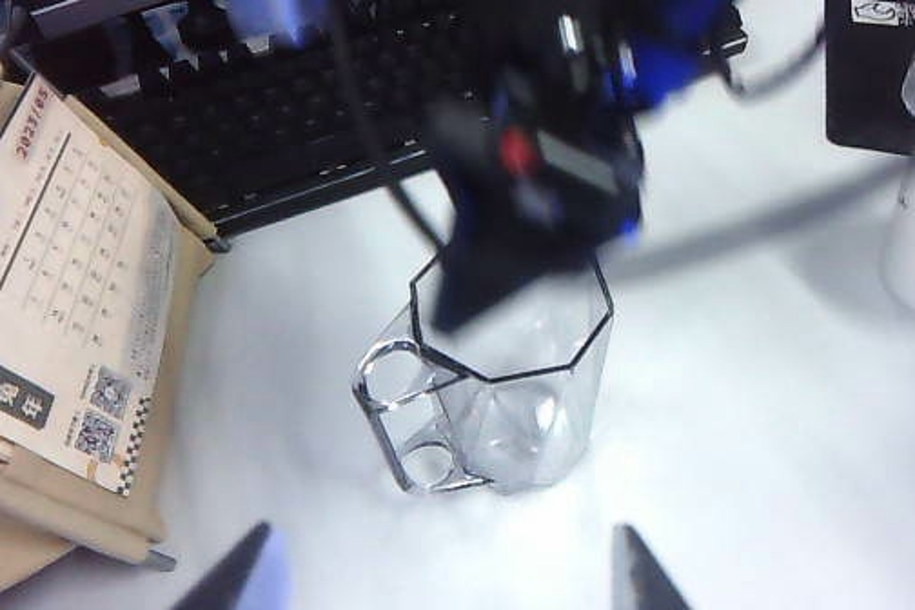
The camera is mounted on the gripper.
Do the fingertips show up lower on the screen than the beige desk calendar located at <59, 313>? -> yes
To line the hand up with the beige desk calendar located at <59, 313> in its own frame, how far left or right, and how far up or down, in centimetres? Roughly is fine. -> 19 cm to the left, 13 cm down
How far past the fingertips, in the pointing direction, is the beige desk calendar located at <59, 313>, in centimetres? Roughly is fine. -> 22 cm
